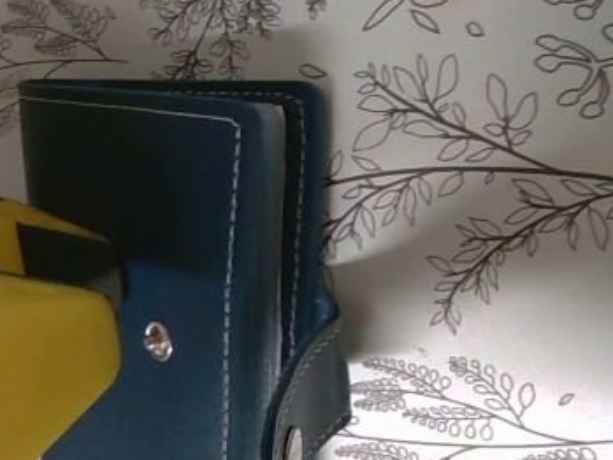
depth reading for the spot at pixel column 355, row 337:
144 millimeters
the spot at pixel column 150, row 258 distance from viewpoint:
141 millimeters
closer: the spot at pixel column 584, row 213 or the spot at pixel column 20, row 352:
The spot at pixel column 20, row 352
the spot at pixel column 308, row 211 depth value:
135 millimeters
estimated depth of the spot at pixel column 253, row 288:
128 millimeters
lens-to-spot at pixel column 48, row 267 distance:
144 millimeters
